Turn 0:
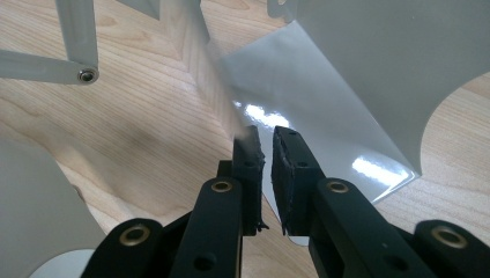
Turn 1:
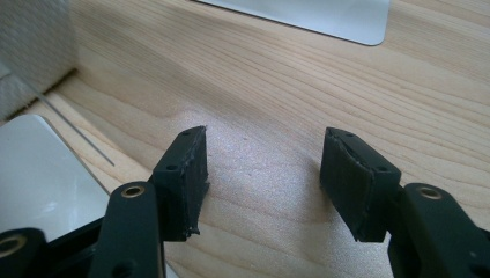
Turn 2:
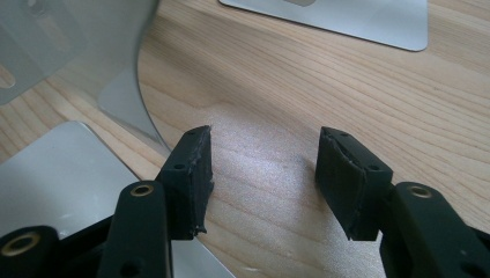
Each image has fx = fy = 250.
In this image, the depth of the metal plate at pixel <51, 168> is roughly 110 mm.
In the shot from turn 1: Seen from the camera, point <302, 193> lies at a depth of 106 mm.
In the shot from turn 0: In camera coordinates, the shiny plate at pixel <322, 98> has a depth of 169 mm.
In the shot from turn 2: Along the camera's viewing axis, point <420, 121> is 124 mm out.
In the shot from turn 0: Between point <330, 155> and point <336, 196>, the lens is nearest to point <336, 196>.
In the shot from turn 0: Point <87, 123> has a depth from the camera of 181 mm.
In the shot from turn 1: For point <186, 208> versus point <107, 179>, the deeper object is point <107, 179>.
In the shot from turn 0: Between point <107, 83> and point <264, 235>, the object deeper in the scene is point <107, 83>.
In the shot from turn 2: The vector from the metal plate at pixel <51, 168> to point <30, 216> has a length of 20 mm.
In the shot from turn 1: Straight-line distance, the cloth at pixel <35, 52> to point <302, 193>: 138 mm.
